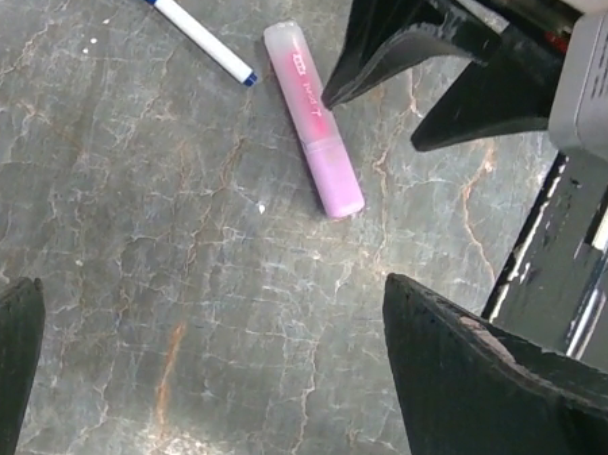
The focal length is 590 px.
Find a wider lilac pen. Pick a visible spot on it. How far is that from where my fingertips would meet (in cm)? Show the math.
Where the fingertips would meet: pixel (210, 289), depth ≈ 14.9 cm
Wider lilac pen: pixel (326, 157), depth ≈ 33.4 cm
Forward = object depth - fingertip depth = 33.4 - 14.9 = 18.5 cm
Right of the fingertips ≈ 6.3 cm
Down from the fingertips ≈ -5.2 cm
Total distance = sqrt(forward^2 + right^2 + down^2) = sqrt(18.5^2 + 6.3^2 + (-5.2)^2) = 20.2 cm
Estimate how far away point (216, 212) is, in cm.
33.1
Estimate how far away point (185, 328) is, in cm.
32.1
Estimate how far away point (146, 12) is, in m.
0.330
